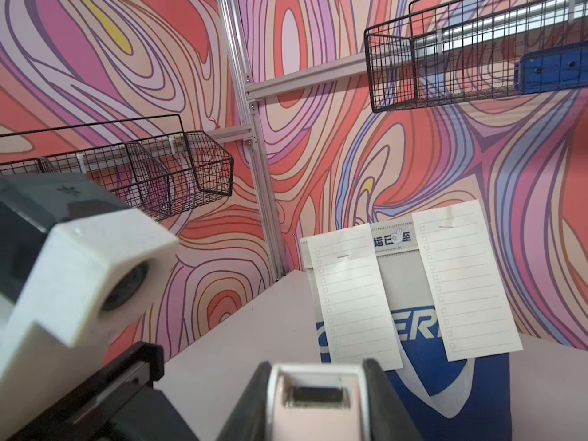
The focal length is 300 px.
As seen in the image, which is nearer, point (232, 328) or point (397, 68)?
point (397, 68)

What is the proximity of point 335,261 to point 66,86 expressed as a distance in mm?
530

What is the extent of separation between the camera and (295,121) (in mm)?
701

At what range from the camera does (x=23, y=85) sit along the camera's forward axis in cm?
49.1

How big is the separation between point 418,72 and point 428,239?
12.07 inches

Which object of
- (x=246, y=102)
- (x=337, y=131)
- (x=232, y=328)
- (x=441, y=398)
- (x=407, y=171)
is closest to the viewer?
(x=441, y=398)

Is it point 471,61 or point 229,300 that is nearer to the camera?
point 471,61

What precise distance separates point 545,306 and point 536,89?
1.226 feet

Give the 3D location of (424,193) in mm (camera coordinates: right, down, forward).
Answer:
(251, -48, 547)

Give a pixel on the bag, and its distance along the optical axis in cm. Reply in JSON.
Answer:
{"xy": [462, 412], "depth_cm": 31.7}

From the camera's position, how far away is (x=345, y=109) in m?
0.603

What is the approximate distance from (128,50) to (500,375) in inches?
29.62

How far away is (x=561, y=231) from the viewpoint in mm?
417

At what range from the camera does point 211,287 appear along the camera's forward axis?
0.746m

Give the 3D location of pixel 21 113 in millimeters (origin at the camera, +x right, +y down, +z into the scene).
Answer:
(-415, -155, 493)

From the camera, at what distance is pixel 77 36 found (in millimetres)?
531

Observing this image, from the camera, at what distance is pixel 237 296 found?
31.49 inches

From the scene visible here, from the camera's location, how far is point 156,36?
24.20 inches
